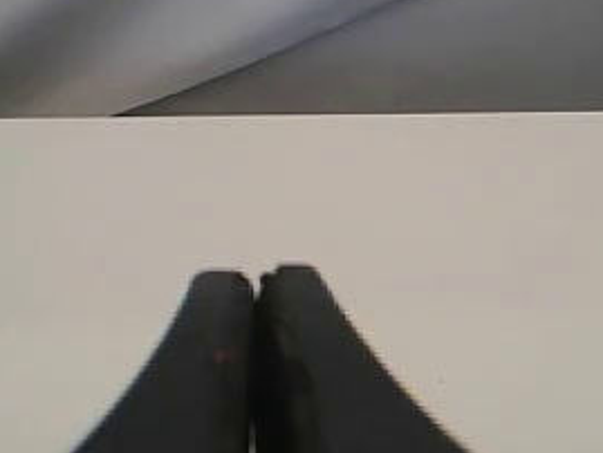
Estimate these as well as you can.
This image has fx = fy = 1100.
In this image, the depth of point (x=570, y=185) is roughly 0.627 metres.
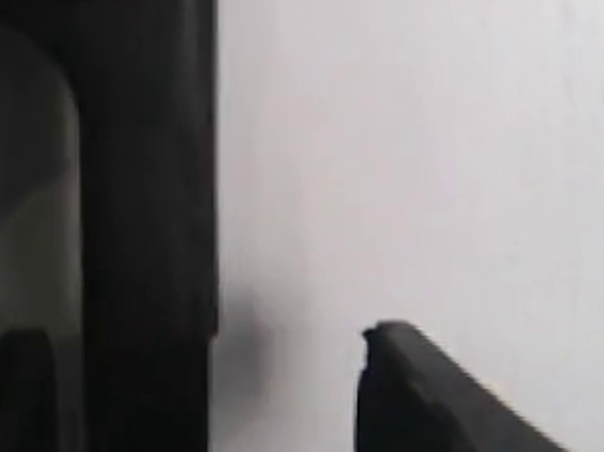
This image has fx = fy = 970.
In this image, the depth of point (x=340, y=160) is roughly 0.133 metres.
